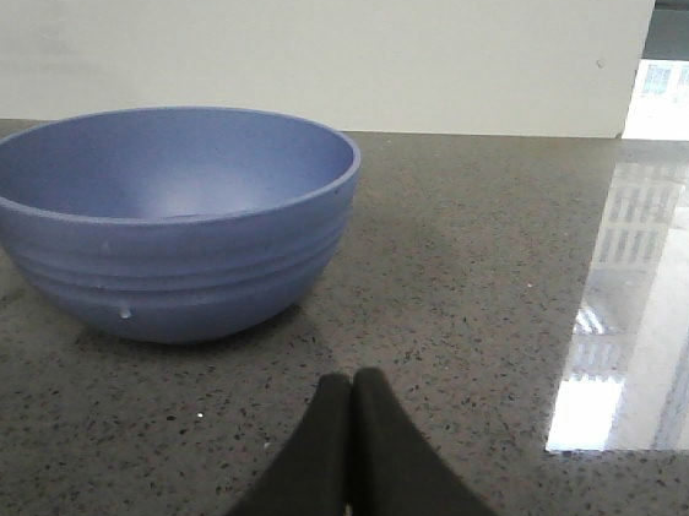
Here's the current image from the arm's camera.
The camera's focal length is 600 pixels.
What's the camera depth reading for the point at 428,422? [centimeters] Tell me briefly. Answer: Looks like 21.6 cm.
Distance from camera: which is greater, the point at 196,398 or the point at 124,184? Tell me briefly. Answer: Farther: the point at 124,184
Distance from the point at 243,87 to the point at 376,303? [centimeters] Tell me briefly. Answer: 32.5 cm
The point at 428,422 is how far from the point at 555,466? [centimeters] Answer in a sentence. Answer: It's about 4.4 cm.
